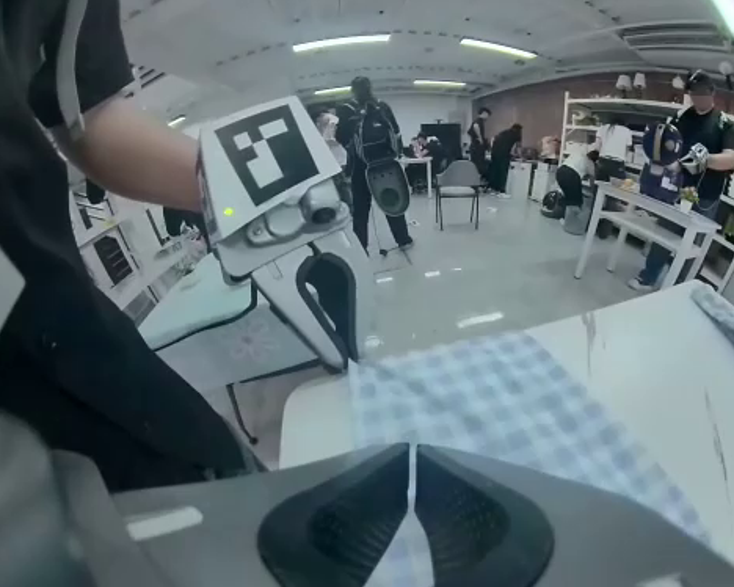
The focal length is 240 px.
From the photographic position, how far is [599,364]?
0.136 m

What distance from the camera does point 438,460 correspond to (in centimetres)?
7.6

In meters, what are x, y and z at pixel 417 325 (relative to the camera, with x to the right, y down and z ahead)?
(0.303, 0.191, 1.385)

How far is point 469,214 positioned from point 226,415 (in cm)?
355.0

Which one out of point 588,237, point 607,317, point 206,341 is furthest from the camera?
point 588,237

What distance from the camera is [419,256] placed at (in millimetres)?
2210

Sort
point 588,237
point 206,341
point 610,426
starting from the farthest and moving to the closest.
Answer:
point 588,237, point 206,341, point 610,426

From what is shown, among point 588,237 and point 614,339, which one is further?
point 588,237

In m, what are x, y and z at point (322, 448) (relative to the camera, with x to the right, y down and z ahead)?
(-0.034, 0.103, 0.142)

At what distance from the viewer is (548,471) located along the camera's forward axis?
0.090m

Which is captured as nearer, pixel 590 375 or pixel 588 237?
pixel 590 375

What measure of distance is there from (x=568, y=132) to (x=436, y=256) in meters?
3.409

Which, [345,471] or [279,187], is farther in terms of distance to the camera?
[279,187]

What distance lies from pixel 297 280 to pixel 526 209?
431.4 cm

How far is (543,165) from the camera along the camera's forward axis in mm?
3503

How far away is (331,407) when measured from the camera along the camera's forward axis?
170 millimetres

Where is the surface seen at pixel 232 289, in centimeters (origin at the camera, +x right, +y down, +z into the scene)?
(-37.4, -1.8, 64.4)

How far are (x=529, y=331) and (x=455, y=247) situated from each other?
2.264 m

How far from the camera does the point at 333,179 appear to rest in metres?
0.170

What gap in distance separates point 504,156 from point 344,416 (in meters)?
5.371

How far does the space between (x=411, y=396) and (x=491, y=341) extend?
0.298 ft

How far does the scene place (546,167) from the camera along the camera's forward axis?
342.4cm

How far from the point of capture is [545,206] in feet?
9.704
